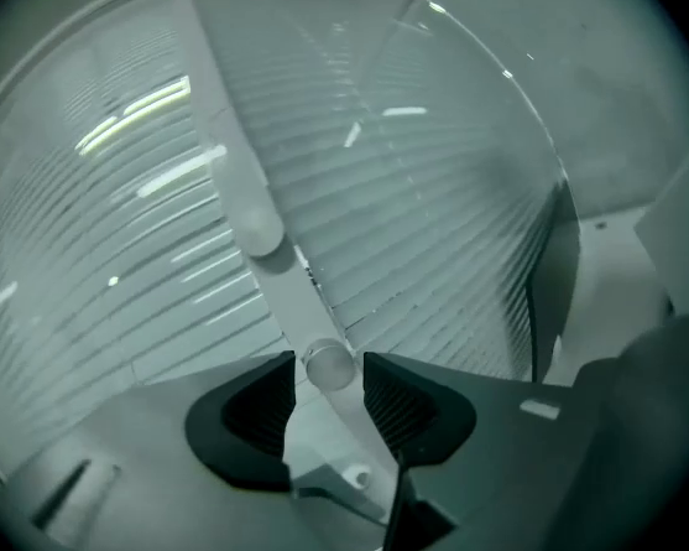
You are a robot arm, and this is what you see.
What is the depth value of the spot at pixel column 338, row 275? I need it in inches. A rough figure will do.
6 inches
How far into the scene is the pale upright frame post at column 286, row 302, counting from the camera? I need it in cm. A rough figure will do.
11 centimetres
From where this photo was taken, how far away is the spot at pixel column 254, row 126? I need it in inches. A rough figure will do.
5 inches
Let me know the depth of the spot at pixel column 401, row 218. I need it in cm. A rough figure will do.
18 centimetres
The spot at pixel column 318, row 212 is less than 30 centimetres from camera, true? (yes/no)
yes
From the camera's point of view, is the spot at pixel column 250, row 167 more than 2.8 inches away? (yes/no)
yes
